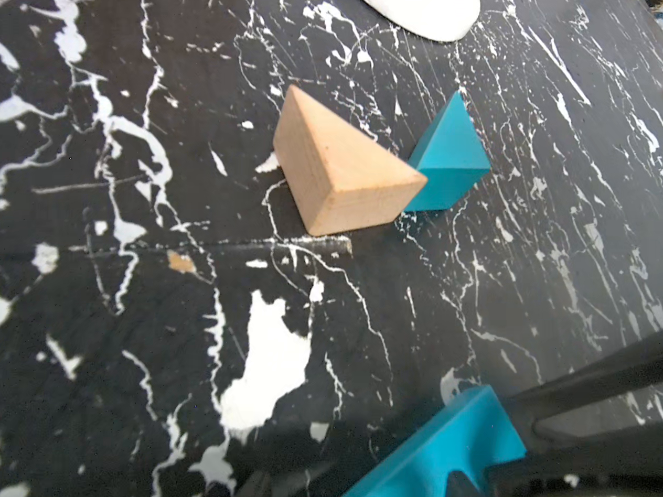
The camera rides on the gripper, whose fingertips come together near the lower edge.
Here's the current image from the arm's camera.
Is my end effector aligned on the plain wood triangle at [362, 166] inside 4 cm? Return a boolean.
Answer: false
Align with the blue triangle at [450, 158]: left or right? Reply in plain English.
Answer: Going by the photo, right.
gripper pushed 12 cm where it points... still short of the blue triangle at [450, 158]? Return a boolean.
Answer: false
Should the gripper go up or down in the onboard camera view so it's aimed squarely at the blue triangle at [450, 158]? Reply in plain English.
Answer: Move the hand up.
